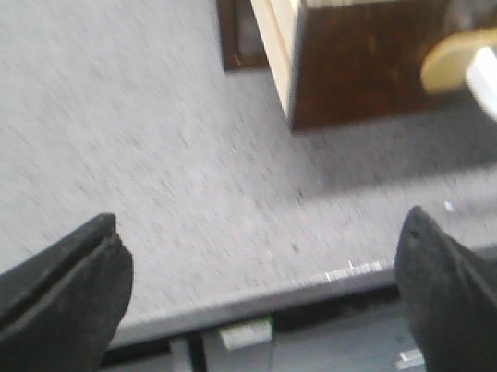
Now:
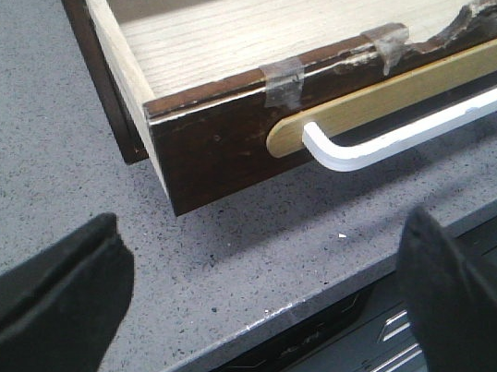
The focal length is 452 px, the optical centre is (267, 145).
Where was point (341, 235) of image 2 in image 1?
[447, 205]
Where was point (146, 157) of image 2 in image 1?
[246, 74]
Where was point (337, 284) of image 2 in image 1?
hidden
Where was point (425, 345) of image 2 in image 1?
on the gripper
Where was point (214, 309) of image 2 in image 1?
[294, 247]
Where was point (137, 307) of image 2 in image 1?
[216, 224]
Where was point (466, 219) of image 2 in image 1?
out of view
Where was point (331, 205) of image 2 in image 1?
[441, 169]
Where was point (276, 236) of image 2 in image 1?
[373, 188]
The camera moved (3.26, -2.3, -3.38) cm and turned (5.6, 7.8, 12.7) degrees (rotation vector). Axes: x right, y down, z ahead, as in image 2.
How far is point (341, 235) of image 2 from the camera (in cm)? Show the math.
In image 1: (447, 205)
Lens distortion: small
Without the rotation = (447, 205) rotated by (-5.6, -7.8, -12.7) degrees = (394, 213)
Parallax in x = 394 - 341 = 53 px
Pixels from centre = 394 - 267 = 127 px
Depth = (focal length · move right - pixels from centre · move ahead) / parallax = (452 · 3.26 - 127 · (-3.38)) / 53 = (1473.52 - (-429.26)) / 53 = 1902.78 / 53 = 35.9 cm
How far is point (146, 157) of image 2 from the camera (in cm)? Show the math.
In image 1: (246, 74)
Lens distortion: small
Without the rotation = (246, 74) rotated by (-5.6, -7.8, -12.7) degrees = (174, 131)
Parallax in x = 174 - 146 = 28 px
Pixels from centre = 174 - 267 = -93 px
Depth = (focal length · move right - pixels from centre · move ahead) / parallax = (452 · 3.26 - (-93) · (-3.38)) / 28 = (1473.52 - 314.34) / 28 = 1159.18 / 28 = 41.4 cm
